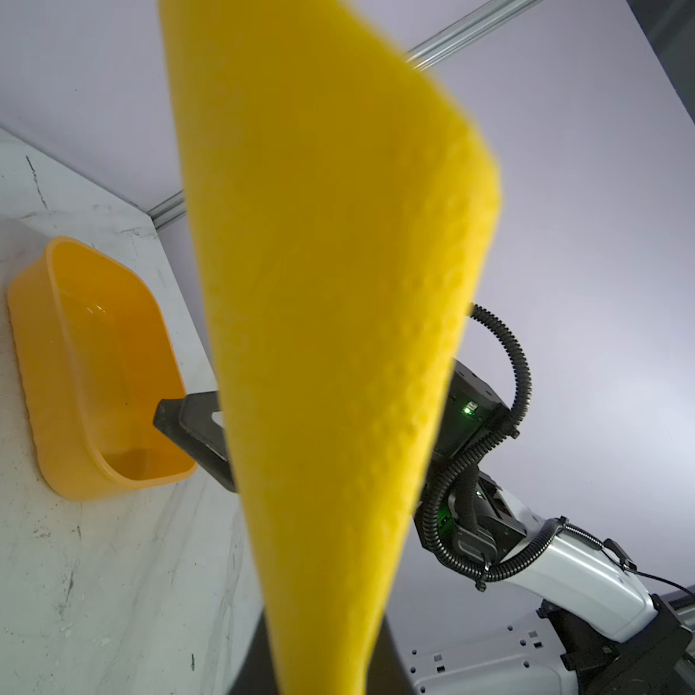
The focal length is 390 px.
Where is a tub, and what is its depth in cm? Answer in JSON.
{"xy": [51, 433], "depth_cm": 32.3}
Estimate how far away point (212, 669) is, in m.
0.41
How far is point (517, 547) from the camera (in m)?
0.31
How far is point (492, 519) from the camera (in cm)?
30.1
